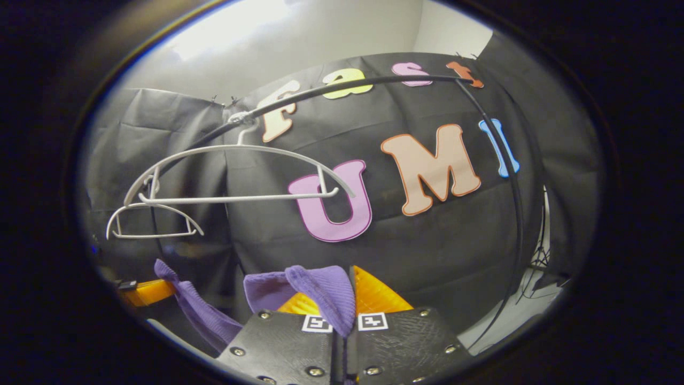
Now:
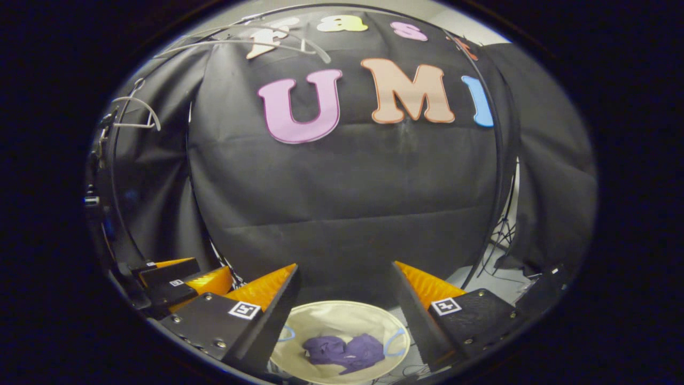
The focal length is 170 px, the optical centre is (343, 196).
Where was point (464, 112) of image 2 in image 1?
[488, 167]
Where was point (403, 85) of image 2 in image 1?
[426, 165]
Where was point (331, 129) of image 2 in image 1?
[366, 227]
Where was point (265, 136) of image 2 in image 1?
[305, 234]
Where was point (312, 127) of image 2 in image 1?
[348, 226]
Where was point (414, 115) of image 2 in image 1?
[442, 196]
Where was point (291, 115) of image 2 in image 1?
[326, 216]
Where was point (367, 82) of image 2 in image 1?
[390, 168]
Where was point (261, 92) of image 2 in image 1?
[291, 189]
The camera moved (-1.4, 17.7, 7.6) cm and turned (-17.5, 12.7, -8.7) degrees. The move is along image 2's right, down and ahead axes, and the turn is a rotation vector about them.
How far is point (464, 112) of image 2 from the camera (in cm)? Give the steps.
In image 1: (488, 167)
Lens distortion: too large to triangulate
Depth: about 46.9 cm
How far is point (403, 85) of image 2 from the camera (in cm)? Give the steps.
In image 1: (426, 165)
Lens distortion: too large to triangulate
Depth: about 44.2 cm
